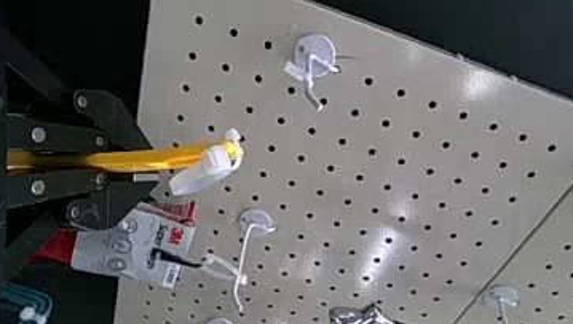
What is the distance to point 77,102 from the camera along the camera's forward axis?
11.6 centimetres

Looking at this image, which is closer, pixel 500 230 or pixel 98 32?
pixel 98 32

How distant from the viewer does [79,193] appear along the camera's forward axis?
122 mm

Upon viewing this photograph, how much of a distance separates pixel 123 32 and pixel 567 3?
0.363 m

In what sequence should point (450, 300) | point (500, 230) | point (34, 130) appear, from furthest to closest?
point (450, 300) > point (500, 230) > point (34, 130)

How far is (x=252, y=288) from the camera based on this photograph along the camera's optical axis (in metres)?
0.406

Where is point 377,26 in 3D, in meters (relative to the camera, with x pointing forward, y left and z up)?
(0.273, -0.073, 0.108)

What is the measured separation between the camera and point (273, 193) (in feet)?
1.123

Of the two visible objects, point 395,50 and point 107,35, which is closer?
point 395,50

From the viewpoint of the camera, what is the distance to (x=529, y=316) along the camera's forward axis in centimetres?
38.2

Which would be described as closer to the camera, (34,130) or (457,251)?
(34,130)

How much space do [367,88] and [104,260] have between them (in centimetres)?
26.2

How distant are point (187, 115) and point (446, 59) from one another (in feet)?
0.732

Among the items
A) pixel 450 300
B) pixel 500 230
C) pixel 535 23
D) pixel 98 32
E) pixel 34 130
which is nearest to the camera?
pixel 34 130

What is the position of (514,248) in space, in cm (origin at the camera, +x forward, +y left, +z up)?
(34.3, -23.4, -8.8)

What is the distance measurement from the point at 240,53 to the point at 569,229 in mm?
353

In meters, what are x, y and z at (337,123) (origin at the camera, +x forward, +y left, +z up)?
(0.302, -0.045, 0.034)

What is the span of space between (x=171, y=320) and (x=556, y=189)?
0.457 meters

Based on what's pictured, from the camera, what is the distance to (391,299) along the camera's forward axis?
0.392 meters

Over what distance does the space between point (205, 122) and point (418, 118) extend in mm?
188

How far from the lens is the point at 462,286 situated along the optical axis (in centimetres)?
37.3

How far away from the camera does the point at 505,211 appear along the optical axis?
32.5cm

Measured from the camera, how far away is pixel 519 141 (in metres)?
0.292
